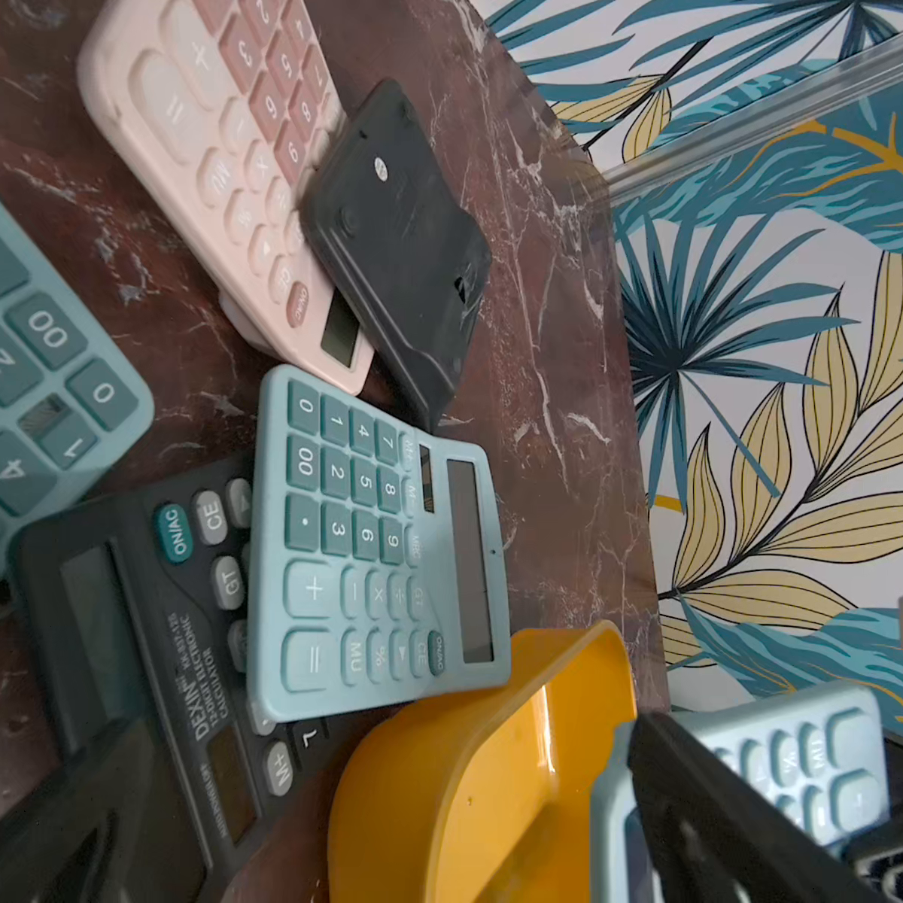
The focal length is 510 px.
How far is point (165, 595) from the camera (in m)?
0.15
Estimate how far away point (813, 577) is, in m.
0.62
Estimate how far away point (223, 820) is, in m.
0.16
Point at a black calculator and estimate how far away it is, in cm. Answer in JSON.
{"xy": [126, 572], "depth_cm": 14.3}
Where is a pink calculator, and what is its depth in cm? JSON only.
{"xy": [205, 86], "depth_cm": 14.8}
